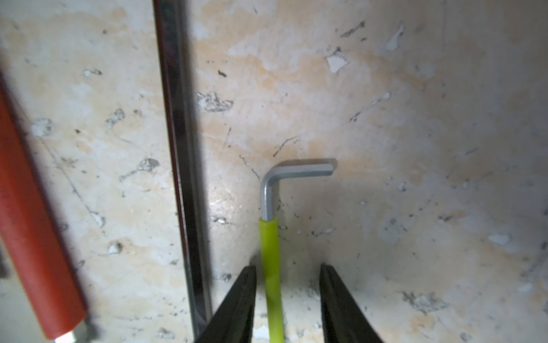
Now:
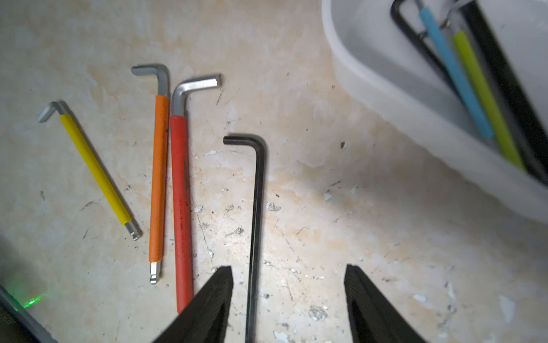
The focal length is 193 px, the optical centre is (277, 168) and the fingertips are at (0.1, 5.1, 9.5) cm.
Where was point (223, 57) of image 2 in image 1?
out of view
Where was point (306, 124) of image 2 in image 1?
out of view
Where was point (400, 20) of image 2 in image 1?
out of view
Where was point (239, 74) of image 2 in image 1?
out of view
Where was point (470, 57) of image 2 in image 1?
out of view
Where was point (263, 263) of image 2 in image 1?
[212, 221]
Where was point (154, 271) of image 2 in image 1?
out of view
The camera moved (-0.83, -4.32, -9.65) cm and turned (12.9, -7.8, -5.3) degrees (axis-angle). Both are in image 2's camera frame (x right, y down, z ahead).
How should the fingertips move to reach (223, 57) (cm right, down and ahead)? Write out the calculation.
In image 1: out of view, so can't triangulate
Depth by eye ≈ 19.1 cm
Right of the camera ≈ -5.4 cm
Down from the camera ≈ -10.3 cm
From the fingertips = (right, down, depth) - fingertips = (-5.4, -10.3, 19.1) - (0.1, 5.1, 9.5) = (-5.5, -15.4, 9.6) cm
Between the fingers? no
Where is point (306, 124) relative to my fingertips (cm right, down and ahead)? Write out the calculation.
In image 1: out of view, so can't triangulate
Depth by eye ≈ 18.0 cm
Right of the camera ≈ 2.7 cm
Down from the camera ≈ -3.9 cm
From the fingertips = (right, down, depth) - fingertips = (2.7, -3.9, 18.0) - (0.1, 5.1, 9.5) = (2.6, -9.0, 8.5) cm
Between the fingers? no
